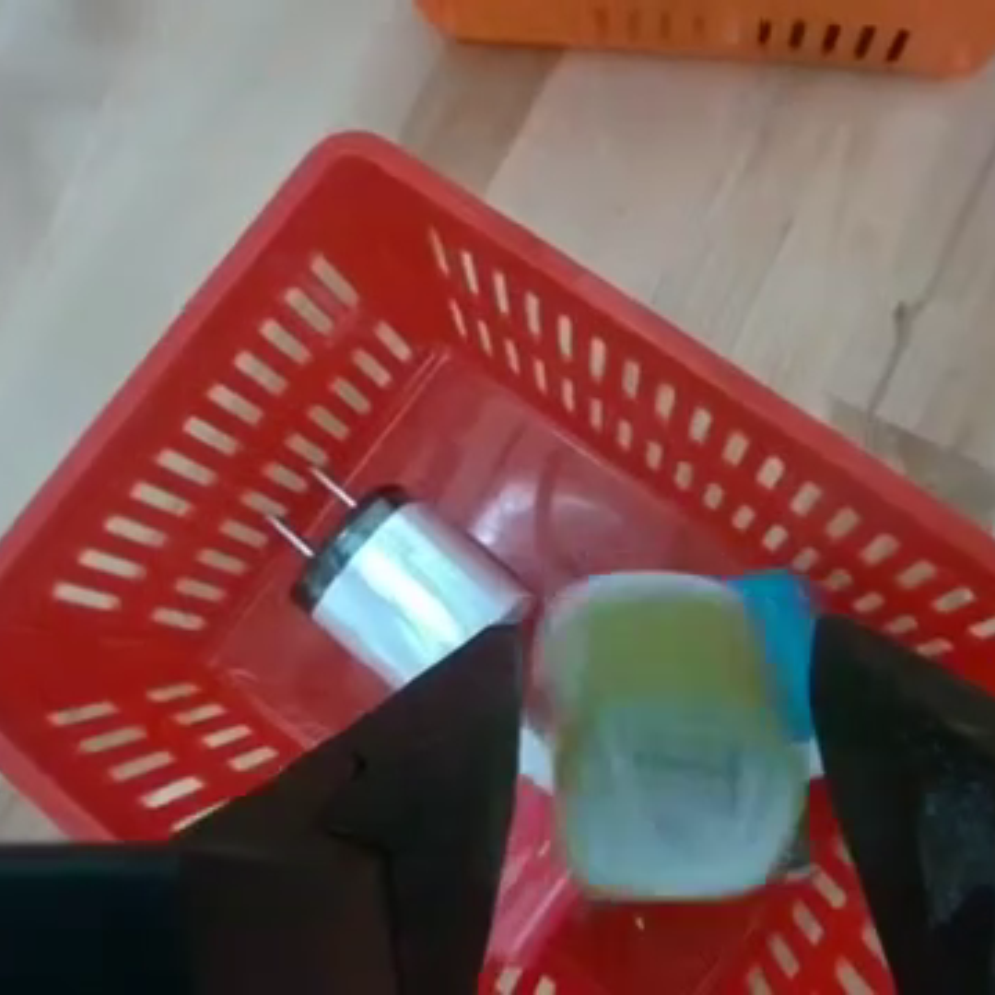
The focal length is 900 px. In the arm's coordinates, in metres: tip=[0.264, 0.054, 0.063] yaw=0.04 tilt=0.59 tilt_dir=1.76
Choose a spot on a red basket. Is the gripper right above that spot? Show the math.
Red basket: pixel (147, 526)
Where the gripper would land: (685, 686)
Offset right in the picture ~ -0.095 m
Offset up in the picture ~ 0.028 m
Picture right, in the arm's axes = (cos(yaw), sin(yaw)) = (cos(0.04), sin(0.04)) = (0.999, 0.040)
Picture up, in the arm's axes = (-sin(yaw), cos(yaw)) = (-0.040, 0.999)
Move = offset right * picture right + offset up * picture up = -0.095 * (0.999, 0.040) + 0.028 * (-0.040, 0.999) = (-0.096, 0.024) m
Target = tip + move = (0.264, 0.054) + (-0.096, 0.024) = (0.168, 0.078) m
Distance to move = sqrt((-0.096)**2 + 0.024**2) = 0.099 m
Lined up (within 0.02 m)? 0.099 >= 0.02, so no
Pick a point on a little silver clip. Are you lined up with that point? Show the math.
Little silver clip: pixel (402, 587)
Where the gripper would land: (685, 686)
Offset right in the picture ~ -0.048 m
Offset up in the picture ~ 0.016 m
Picture right, in the arm's axes = (cos(yaw), sin(yaw)) = (cos(0.04), sin(0.04)) = (0.999, 0.040)
Picture up, in the arm's axes = (-sin(yaw), cos(yaw)) = (-0.040, 0.999)
Move = offset right * picture right + offset up * picture up = -0.048 * (0.999, 0.040) + 0.016 * (-0.040, 0.999) = (-0.049, 0.014) m
Target = tip + move = (0.264, 0.054) + (-0.049, 0.014) = (0.215, 0.068) m
Distance to move = sqrt((-0.049)**2 + 0.014**2) = 0.051 m
Lined up (within 0.02 m)? 0.051 >= 0.02, so no
